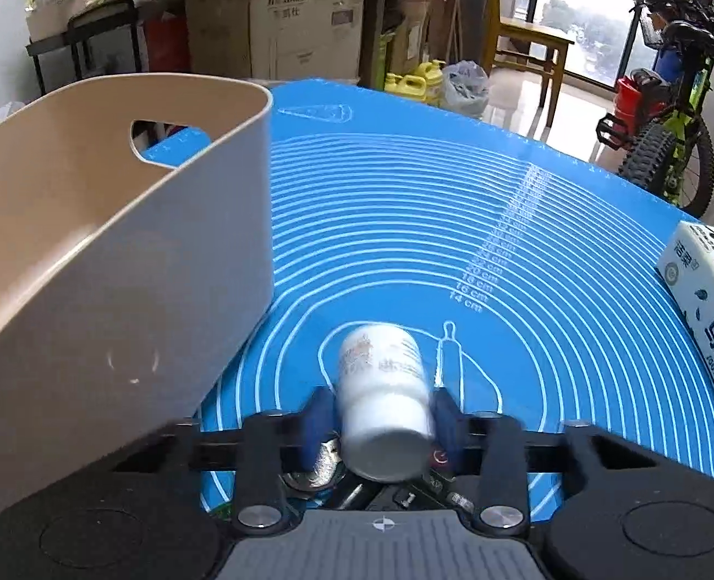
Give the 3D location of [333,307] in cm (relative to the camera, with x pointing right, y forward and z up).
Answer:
(-1.4, 23.4, -1.0)

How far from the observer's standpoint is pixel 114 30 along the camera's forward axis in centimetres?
74.3

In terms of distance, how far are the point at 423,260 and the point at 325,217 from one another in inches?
3.11

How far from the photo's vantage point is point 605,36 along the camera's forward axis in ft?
6.632

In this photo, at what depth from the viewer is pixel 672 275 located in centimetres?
24.4

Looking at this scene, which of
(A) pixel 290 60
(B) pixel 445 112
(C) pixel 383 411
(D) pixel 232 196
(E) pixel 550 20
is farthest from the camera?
(E) pixel 550 20

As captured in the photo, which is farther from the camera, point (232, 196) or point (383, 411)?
point (232, 196)

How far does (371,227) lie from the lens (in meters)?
0.288

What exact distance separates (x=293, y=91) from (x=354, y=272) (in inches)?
13.64

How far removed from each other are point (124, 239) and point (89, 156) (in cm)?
20.6

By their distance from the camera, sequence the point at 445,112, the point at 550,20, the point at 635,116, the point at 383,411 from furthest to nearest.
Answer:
the point at 550,20 → the point at 635,116 → the point at 445,112 → the point at 383,411

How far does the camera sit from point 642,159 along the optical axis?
41.3 cm

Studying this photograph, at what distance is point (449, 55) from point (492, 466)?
192.2cm

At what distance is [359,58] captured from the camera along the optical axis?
103.6cm

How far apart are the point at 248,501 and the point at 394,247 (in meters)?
0.225

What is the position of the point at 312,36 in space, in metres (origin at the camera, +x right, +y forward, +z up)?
(-0.116, 0.845, 0.605)

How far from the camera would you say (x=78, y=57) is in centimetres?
64.0

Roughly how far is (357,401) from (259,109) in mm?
124

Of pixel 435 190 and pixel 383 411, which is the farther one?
pixel 435 190

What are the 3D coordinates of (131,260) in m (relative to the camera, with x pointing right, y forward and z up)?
(-0.064, 0.103, 0.009)

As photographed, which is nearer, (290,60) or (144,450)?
(144,450)

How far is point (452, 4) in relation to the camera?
1426mm

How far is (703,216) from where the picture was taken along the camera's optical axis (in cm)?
97.7
